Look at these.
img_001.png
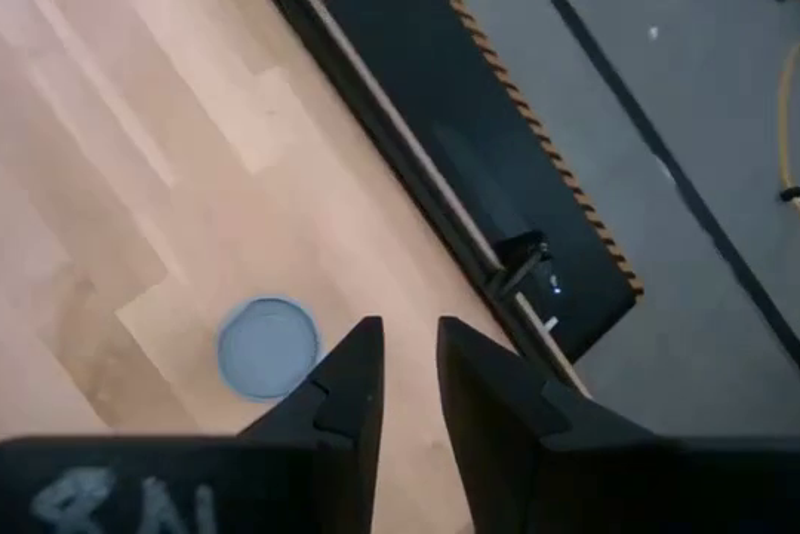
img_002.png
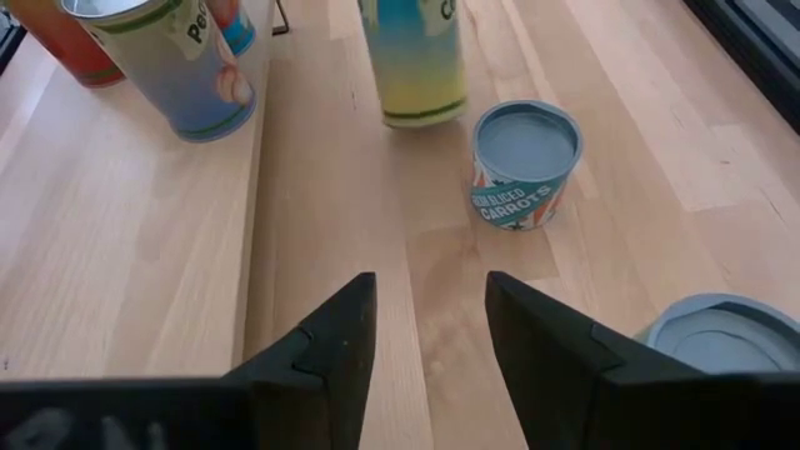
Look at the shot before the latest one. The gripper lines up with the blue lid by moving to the left.
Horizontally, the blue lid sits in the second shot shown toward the right.
